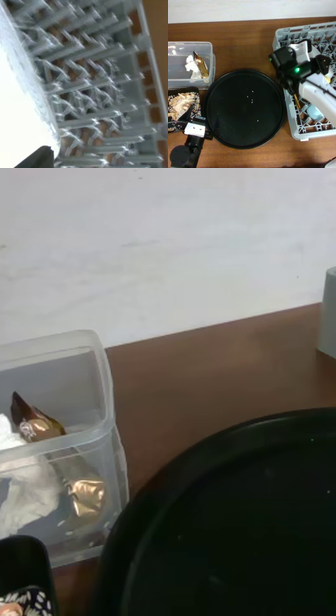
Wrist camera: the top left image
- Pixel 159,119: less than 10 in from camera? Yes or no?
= no
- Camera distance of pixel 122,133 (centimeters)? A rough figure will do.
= 47
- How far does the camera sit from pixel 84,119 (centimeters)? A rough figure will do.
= 40
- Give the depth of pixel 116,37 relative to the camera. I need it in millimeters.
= 506
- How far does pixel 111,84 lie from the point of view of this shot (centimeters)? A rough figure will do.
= 49
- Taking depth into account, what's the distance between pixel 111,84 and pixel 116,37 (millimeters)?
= 103
